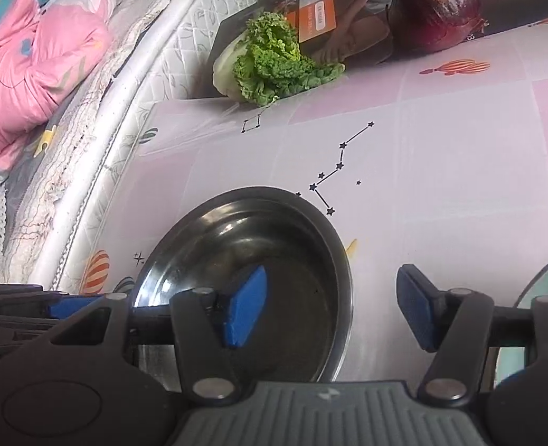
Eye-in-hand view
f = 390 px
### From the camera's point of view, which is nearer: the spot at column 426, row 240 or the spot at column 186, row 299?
the spot at column 186, row 299

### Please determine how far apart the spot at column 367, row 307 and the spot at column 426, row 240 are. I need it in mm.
52mm

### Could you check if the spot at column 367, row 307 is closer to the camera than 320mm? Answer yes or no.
yes

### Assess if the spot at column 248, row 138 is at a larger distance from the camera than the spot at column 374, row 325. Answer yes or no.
yes

